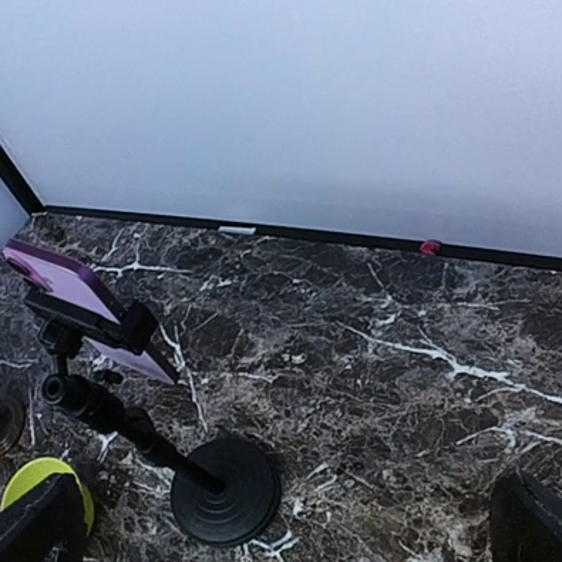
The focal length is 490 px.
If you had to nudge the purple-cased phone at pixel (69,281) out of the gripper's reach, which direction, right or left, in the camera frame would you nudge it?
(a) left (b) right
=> (a) left
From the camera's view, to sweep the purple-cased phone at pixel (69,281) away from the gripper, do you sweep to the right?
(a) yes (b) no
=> (b) no
